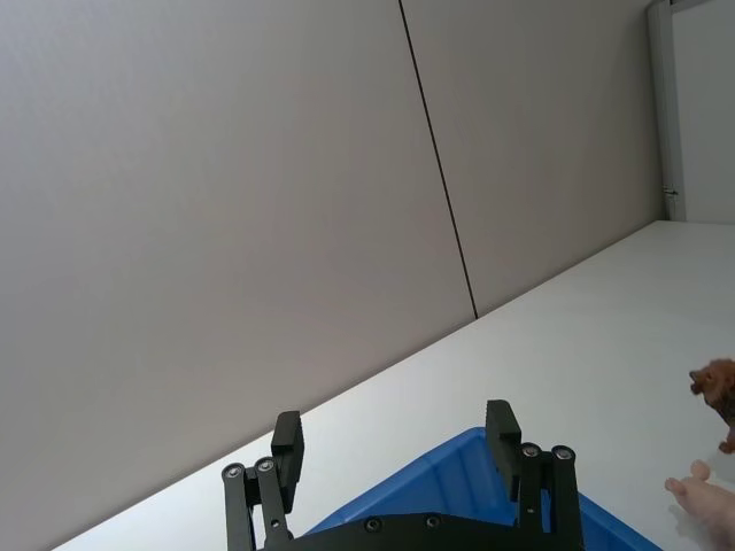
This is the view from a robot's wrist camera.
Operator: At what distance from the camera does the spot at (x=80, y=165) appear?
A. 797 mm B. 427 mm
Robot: B. 427 mm
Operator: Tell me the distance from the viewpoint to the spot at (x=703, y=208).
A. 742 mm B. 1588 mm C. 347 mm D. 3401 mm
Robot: A. 742 mm
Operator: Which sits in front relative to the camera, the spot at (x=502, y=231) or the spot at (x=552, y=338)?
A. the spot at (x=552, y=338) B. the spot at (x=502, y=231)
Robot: A. the spot at (x=552, y=338)
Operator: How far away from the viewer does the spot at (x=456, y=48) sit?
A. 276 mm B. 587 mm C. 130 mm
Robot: B. 587 mm
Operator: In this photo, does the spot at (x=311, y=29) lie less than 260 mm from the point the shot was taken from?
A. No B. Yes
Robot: A. No
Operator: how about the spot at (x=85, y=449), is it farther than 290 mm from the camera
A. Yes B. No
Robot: A. Yes
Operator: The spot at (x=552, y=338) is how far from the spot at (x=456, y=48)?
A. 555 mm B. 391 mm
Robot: B. 391 mm
